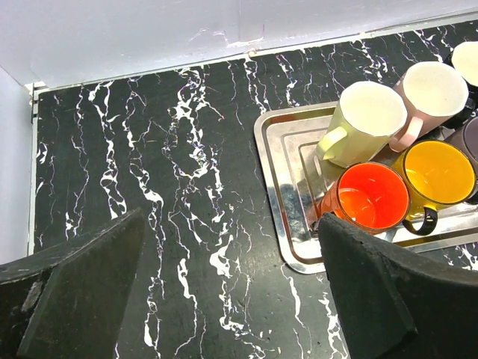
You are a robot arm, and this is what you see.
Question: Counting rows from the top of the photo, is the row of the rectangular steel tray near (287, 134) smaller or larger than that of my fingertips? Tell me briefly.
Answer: The row number is smaller for the rectangular steel tray near (287, 134).

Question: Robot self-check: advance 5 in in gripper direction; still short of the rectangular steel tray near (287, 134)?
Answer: Yes

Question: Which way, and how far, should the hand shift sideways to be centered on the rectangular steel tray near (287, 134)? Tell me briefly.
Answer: Taken left-right from the claw, the rectangular steel tray near (287, 134) is located 3.5 in right.

